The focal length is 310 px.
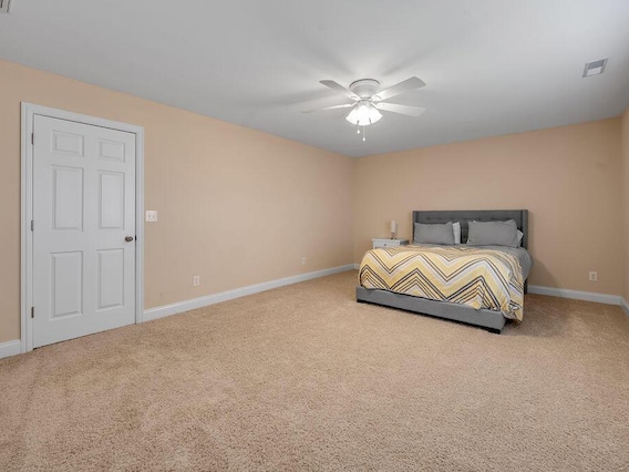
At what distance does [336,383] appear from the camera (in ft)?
6.70

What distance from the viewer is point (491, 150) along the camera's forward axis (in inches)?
193

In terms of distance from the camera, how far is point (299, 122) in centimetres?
410

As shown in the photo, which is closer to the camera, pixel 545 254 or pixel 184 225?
pixel 184 225

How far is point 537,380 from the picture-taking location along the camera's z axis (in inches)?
84.0

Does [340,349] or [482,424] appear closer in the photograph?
[482,424]

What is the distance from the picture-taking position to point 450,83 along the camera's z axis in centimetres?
295

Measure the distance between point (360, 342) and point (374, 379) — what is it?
611mm

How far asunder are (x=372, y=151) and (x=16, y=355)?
5515 mm

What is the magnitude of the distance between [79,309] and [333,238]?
13.8ft

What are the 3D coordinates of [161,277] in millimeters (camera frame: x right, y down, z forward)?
(-1716, 465, 3397)

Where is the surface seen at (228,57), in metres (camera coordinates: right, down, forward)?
(-0.68, -1.42, 2.44)

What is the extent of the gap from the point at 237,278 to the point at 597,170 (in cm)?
495

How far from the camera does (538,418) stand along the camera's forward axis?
1731 mm

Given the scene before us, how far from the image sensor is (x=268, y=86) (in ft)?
9.77

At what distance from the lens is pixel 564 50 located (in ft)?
7.89

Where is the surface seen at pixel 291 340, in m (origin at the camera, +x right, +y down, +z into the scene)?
(-0.21, 0.93, 2.76)

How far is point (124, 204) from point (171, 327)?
1339mm

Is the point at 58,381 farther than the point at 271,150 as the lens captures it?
No

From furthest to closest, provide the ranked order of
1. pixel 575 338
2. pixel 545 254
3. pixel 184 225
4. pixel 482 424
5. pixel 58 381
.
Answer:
pixel 545 254 > pixel 184 225 > pixel 575 338 > pixel 58 381 > pixel 482 424

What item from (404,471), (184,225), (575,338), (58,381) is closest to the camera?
(404,471)

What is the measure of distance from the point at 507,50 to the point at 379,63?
93 centimetres

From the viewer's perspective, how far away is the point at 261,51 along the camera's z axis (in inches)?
92.9
